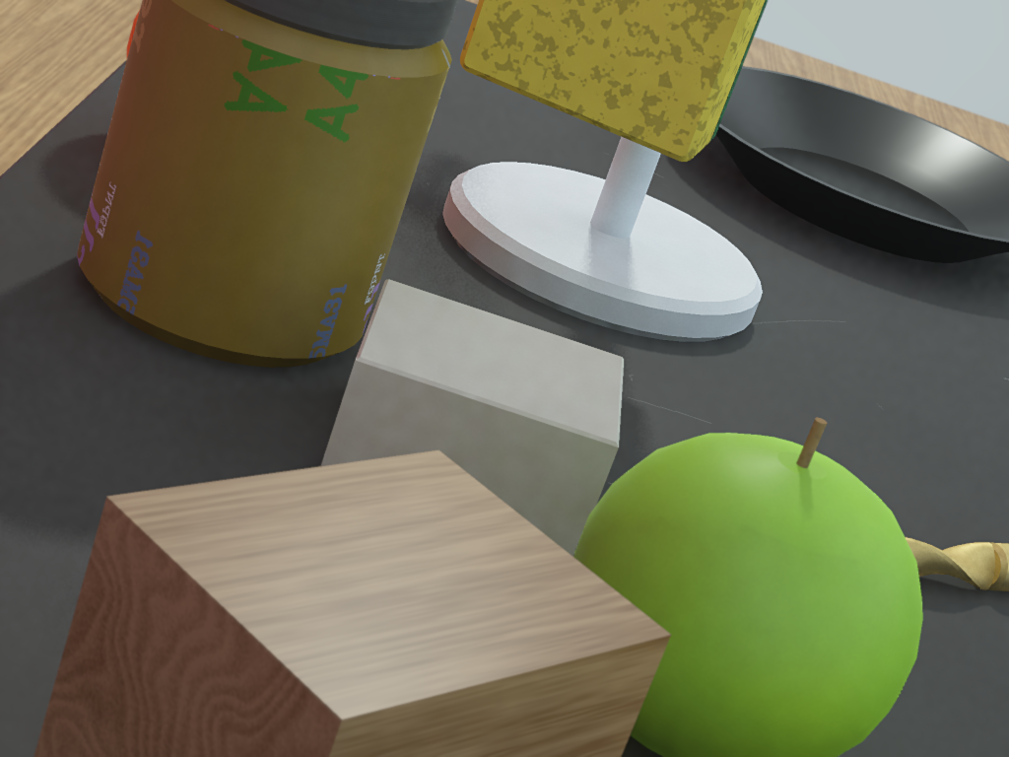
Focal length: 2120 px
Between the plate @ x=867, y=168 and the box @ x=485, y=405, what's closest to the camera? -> The box is in front.
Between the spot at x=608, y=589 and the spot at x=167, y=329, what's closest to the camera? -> The spot at x=608, y=589 is in front.
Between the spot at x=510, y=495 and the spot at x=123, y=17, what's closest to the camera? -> The spot at x=510, y=495 is in front.
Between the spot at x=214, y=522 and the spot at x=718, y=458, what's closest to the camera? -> The spot at x=214, y=522 is in front.
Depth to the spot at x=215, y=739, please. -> 33cm, roughly.
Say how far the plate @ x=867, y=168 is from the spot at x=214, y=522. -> They're about 59cm apart.
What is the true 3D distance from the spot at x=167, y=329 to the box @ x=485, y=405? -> Roughly 9cm.
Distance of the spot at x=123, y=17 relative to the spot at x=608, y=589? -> 341cm or so.
